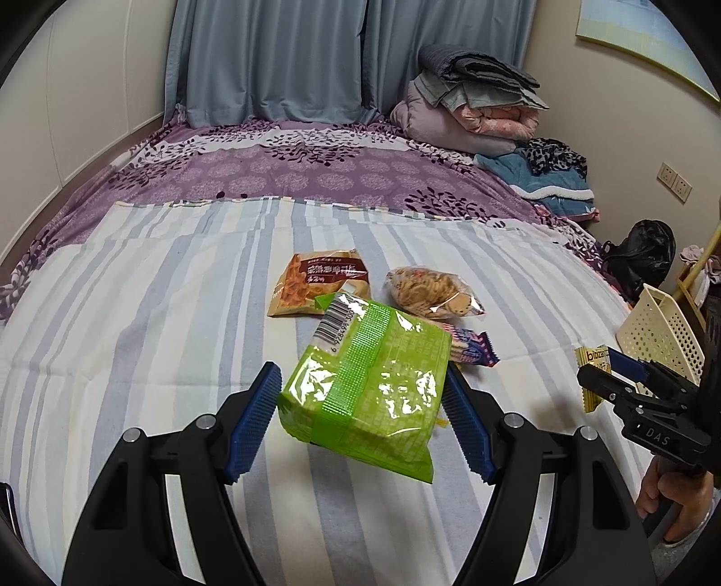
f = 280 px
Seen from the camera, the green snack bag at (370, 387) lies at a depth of 96 mm.
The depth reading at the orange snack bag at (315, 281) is 268 mm.
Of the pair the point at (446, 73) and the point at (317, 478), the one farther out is the point at (446, 73).
